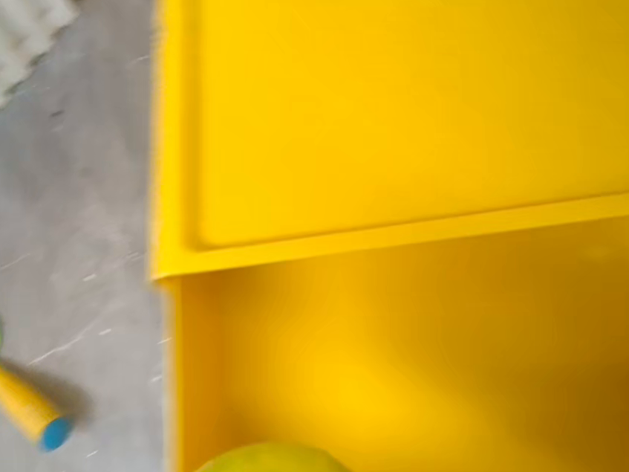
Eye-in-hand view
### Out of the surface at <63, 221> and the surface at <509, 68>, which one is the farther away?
the surface at <63, 221>

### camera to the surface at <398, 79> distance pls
18.2 cm

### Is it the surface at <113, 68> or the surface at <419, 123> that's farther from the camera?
the surface at <113, 68>

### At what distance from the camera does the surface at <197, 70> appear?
19.1 cm

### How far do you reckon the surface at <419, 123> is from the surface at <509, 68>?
3.3 cm

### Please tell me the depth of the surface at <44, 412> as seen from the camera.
34.2 cm

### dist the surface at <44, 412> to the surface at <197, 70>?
28.1 cm

